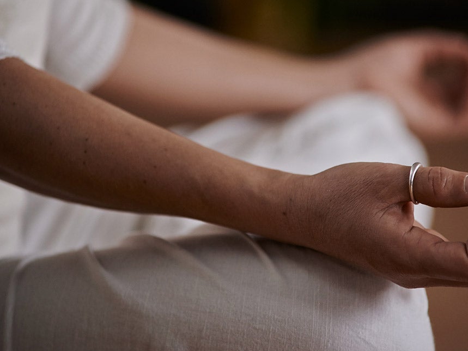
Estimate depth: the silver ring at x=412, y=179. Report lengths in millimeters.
Roughly 472 mm

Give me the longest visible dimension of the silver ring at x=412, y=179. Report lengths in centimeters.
Roughly 2.1 cm

